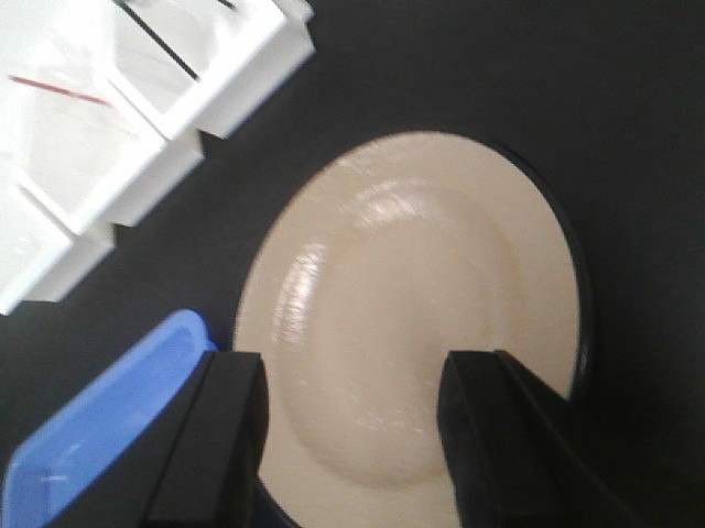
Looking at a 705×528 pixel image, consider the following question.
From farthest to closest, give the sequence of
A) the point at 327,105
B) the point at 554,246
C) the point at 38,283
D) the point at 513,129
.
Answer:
the point at 38,283 > the point at 327,105 > the point at 513,129 > the point at 554,246

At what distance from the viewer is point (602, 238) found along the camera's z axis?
0.273 metres

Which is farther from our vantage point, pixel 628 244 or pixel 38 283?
pixel 38 283

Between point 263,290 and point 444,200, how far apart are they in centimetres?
13.6

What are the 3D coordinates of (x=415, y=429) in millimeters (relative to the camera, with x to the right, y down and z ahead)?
(34, 94, 284)

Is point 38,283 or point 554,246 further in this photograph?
point 38,283

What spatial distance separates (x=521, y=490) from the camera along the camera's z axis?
7.2 cm

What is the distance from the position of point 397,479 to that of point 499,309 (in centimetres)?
9.8

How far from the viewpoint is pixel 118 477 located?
76 millimetres

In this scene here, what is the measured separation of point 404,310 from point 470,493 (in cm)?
22.2

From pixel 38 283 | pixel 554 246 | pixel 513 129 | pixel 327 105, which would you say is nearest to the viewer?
pixel 554 246

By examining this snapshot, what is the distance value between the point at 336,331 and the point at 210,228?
0.199 m

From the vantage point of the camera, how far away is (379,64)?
41.7 centimetres

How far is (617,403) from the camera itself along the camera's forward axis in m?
0.250

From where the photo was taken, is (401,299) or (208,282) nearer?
(401,299)

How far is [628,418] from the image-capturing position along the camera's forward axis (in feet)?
0.809

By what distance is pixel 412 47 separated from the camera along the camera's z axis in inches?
15.82

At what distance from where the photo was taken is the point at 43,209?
0.530m

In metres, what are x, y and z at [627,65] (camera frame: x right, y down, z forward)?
(0.153, -0.101, 0.304)

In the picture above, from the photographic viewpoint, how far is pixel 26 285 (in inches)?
21.83

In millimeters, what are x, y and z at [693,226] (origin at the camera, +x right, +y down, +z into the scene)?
(156, -10, 252)

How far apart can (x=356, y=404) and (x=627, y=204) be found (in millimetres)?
178

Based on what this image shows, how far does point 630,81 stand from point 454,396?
267 millimetres
